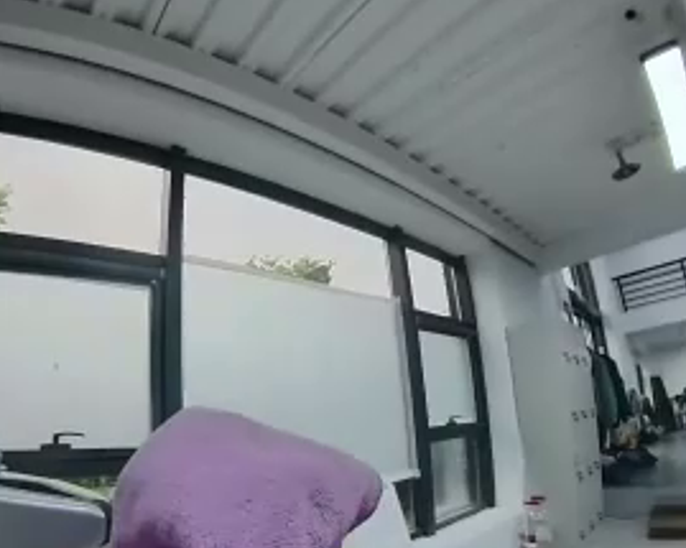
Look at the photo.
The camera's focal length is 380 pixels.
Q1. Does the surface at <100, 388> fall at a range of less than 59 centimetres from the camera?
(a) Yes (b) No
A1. b

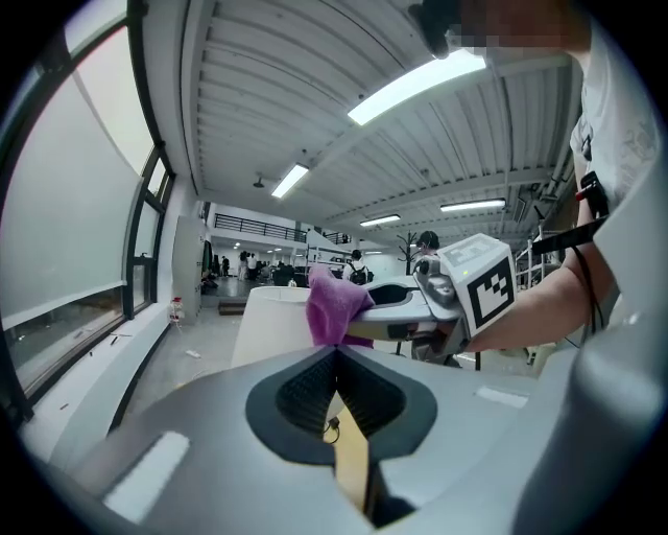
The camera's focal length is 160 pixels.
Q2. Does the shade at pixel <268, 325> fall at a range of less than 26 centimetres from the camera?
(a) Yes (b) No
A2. a

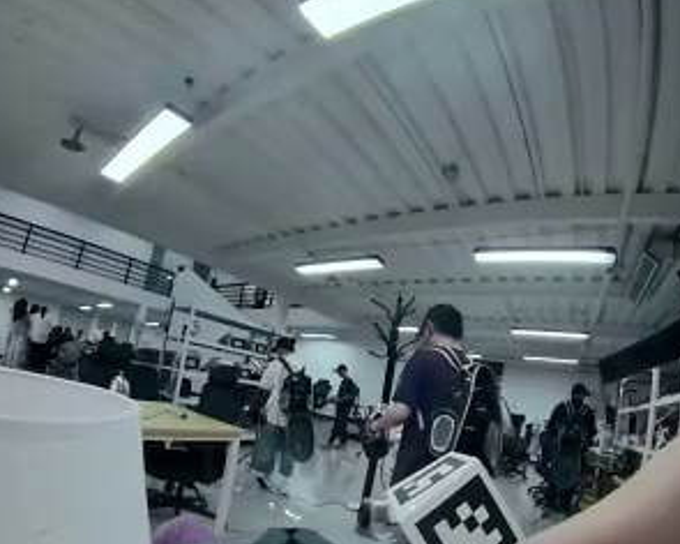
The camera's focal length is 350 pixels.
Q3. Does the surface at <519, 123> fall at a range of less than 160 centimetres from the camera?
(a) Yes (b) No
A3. b

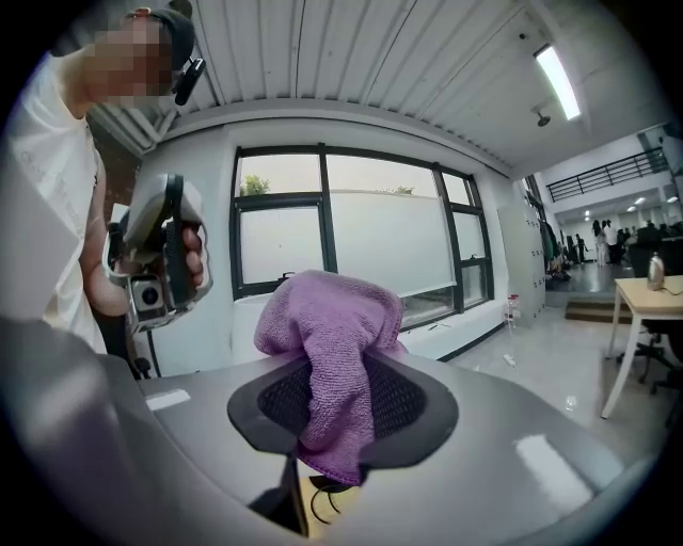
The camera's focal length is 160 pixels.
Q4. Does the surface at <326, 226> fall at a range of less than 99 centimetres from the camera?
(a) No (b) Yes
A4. a

